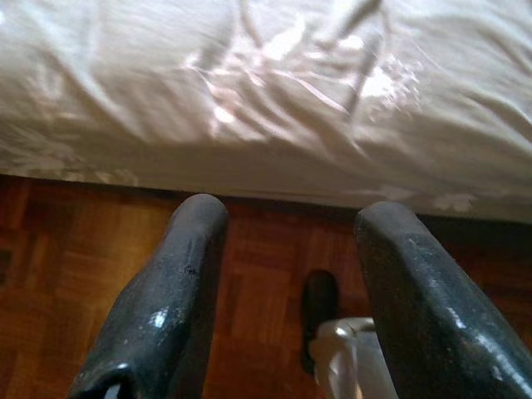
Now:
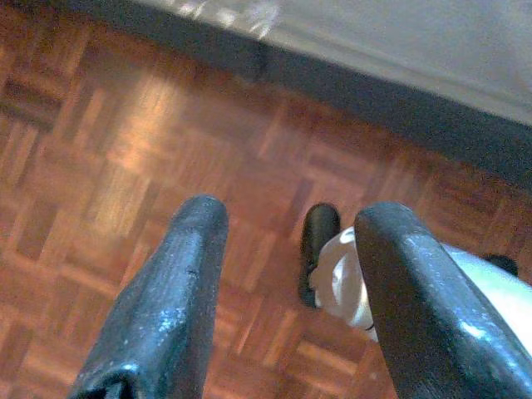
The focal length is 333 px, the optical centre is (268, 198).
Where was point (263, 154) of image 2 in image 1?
hidden
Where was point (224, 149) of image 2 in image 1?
hidden
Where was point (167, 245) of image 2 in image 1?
on the gripper
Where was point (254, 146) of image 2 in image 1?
hidden
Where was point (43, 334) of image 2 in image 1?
out of view
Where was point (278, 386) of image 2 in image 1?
out of view
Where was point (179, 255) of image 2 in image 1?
on the gripper
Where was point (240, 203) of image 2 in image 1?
hidden
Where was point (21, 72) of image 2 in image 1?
out of view
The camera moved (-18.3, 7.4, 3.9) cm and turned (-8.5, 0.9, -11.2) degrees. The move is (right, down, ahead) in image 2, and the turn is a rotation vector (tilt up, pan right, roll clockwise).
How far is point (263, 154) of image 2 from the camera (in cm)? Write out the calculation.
Match in image 1: hidden, so can't triangulate
Depth ≈ 69.9 cm
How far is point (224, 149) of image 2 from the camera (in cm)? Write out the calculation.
Match in image 1: hidden, so can't triangulate
Depth ≈ 70.2 cm
